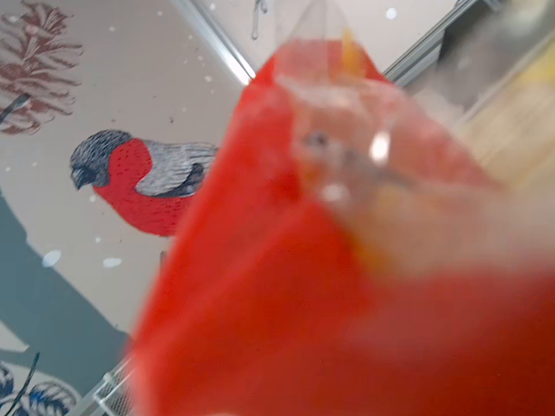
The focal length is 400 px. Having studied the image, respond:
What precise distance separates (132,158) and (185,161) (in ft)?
0.284

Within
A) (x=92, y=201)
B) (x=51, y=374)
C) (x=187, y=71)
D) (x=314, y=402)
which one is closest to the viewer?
(x=314, y=402)

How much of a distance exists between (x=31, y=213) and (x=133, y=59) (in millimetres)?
307

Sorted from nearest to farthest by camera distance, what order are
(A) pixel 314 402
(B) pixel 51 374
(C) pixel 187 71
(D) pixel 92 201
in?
(A) pixel 314 402
(B) pixel 51 374
(D) pixel 92 201
(C) pixel 187 71

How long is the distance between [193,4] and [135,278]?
516mm

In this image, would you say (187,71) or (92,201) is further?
(187,71)

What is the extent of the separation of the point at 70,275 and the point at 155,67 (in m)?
0.377

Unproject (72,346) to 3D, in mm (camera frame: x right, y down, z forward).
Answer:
(-277, 179, 612)

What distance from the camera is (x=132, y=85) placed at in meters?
0.759

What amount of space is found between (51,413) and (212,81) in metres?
0.574

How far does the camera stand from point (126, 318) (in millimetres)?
648

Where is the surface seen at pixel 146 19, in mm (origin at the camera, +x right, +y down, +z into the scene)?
(-244, -341, 805)

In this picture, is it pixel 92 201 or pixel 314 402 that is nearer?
pixel 314 402

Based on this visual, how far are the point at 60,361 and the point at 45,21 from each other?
0.512m

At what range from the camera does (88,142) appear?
0.702 metres

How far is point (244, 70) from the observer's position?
32.93 inches

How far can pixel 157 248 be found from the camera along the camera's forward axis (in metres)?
0.698

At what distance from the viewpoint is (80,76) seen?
726 mm

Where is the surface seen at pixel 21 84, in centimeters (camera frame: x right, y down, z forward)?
(-38.9, -18.1, 68.5)

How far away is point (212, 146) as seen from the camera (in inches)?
31.15

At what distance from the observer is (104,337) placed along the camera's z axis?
24.79 inches

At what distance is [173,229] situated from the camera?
0.717 metres
